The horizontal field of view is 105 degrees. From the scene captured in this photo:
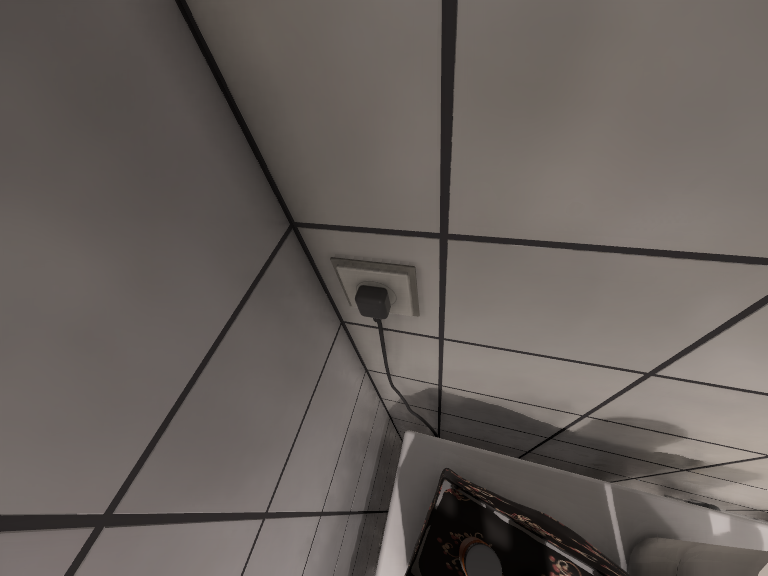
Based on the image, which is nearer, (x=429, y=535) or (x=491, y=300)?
(x=491, y=300)

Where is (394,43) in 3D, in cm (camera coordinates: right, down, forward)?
(0.6, -13.4, 16.1)

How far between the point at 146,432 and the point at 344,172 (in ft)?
0.735

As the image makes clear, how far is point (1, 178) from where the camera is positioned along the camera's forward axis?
0.116 meters

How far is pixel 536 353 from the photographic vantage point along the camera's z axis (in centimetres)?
38.6

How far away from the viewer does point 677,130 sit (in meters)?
0.159

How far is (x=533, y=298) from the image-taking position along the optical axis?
0.984ft

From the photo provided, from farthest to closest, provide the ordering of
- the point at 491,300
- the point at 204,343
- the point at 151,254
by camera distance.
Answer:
the point at 491,300 > the point at 204,343 > the point at 151,254

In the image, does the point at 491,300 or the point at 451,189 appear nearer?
the point at 451,189

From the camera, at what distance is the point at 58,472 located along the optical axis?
0.476 feet

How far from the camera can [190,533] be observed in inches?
9.00

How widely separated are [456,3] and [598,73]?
79mm

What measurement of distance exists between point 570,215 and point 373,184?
0.492 feet

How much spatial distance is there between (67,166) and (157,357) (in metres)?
0.112

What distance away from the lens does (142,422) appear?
18.2 centimetres

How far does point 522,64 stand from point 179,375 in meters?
0.281

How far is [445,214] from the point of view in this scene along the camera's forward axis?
0.804ft

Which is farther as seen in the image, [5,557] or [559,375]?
[559,375]

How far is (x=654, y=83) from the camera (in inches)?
5.77

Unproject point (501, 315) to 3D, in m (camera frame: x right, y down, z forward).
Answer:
(0.135, 0.032, 0.338)

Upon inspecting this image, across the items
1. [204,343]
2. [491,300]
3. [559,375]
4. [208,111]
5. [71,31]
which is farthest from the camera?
[559,375]

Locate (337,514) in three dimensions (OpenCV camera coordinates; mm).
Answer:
(-89, 433, 564)

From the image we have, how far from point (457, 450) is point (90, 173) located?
56.0 centimetres
